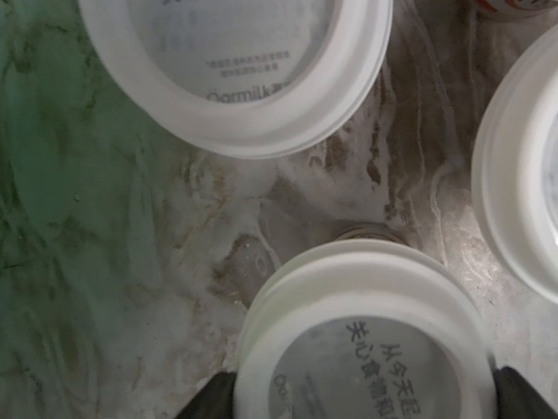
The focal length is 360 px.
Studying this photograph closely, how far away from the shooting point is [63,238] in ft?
0.661

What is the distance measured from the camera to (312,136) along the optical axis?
0.293ft

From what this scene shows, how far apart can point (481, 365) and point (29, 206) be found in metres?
0.206

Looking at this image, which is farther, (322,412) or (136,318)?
(136,318)

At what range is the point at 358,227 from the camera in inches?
6.24

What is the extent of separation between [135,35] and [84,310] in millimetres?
154

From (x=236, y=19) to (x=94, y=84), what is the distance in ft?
0.382

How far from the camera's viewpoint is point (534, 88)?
67 millimetres

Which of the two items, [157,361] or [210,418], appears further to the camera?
[157,361]

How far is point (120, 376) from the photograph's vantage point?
20.8cm

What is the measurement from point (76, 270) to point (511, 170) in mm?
198

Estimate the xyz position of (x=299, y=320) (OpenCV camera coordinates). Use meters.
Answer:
(0.005, 0.023, 0.084)

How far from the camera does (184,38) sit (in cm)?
9.1

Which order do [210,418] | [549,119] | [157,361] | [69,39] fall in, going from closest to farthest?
[549,119] < [210,418] < [69,39] < [157,361]

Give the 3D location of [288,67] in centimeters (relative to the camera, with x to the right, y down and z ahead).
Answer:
(0.3, -3.2, 8.6)

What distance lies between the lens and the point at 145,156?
0.594ft

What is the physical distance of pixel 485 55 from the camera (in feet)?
0.423
